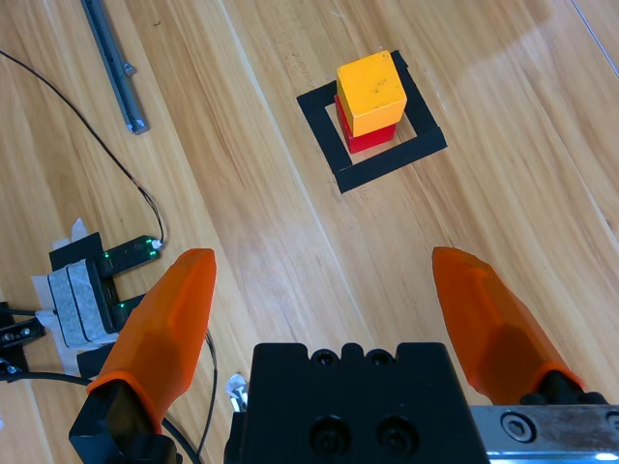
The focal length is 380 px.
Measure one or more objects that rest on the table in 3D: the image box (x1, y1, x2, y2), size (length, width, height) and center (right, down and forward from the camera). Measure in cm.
black electronic device: [48, 233, 162, 348]; [11.2, 10.2, 2.0]; [-18.5, 4.3, 34.9] cm

